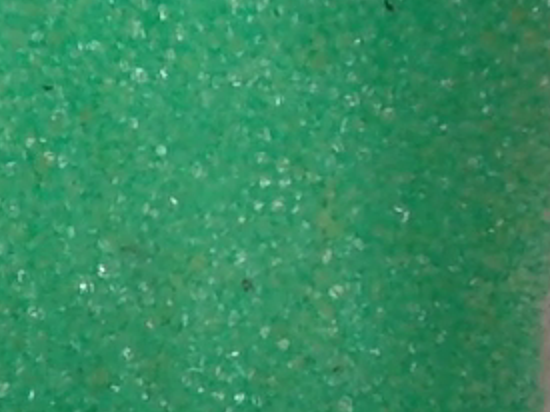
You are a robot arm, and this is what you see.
Q: distance the green sponge at pixel [225, 245] and the spot at pixel [331, 123]
A: 1.9 centimeters
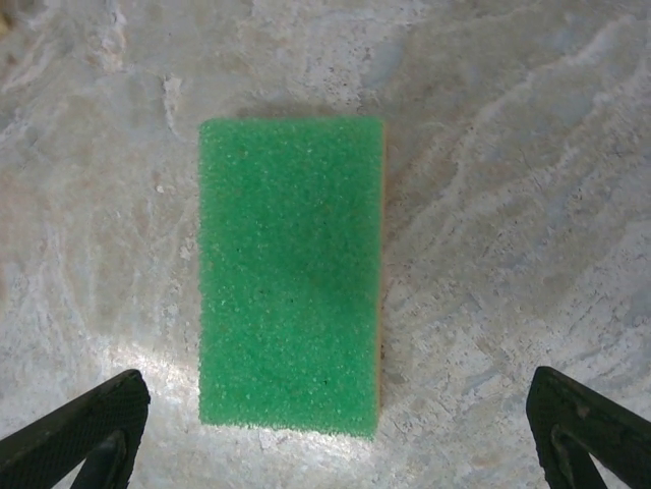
Q: distance the bench at pixel [529, 153] and the green sponge at pixel [290, 276]
A: 10.2 centimeters
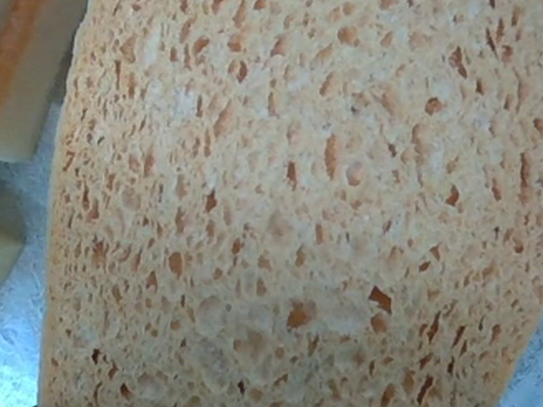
Q: distance the spot at pixel [295, 93] and the spot at pixel [12, 148]
A: 6.9 centimeters
